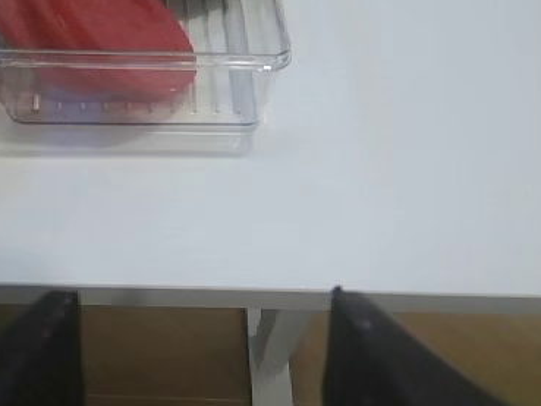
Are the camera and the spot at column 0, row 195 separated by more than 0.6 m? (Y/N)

N

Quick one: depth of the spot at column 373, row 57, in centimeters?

39.8 cm

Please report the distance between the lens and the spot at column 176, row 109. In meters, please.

0.348 m

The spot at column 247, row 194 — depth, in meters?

0.330 m

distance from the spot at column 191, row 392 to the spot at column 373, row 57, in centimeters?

80.0 cm

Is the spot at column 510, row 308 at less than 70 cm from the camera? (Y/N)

Y

